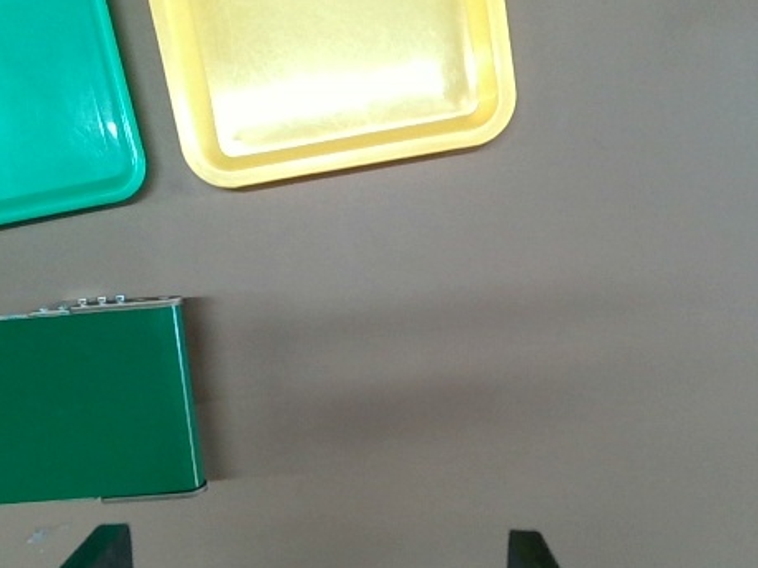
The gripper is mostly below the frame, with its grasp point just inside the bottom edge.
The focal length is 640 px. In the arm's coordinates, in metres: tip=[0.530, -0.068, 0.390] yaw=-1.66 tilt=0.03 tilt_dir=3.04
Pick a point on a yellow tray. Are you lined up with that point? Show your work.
Yellow tray: at (332, 42)
Where the gripper would land: (350, 314)
Offset right in the picture ~ -0.010 m
Offset up in the picture ~ 0.220 m
Picture right, in the arm's axes = (cos(yaw), sin(yaw)) = (cos(-1.66), sin(-1.66)) = (-0.089, -0.996)
Picture up, in the arm's axes = (-sin(yaw), cos(yaw)) = (0.996, -0.089)
Move = offset right * picture right + offset up * picture up = -0.010 * (-0.089, -0.996) + 0.220 * (0.996, -0.089) = (0.220, -0.010) m
Goal = tip + move = (0.530, -0.068) + (0.220, -0.010) = (0.750, -0.078) m
Distance to move = sqrt(0.220**2 + (-0.010)**2) = 0.220 m
Lined up (within 0.02 m)? 0.220 >= 0.02, so no
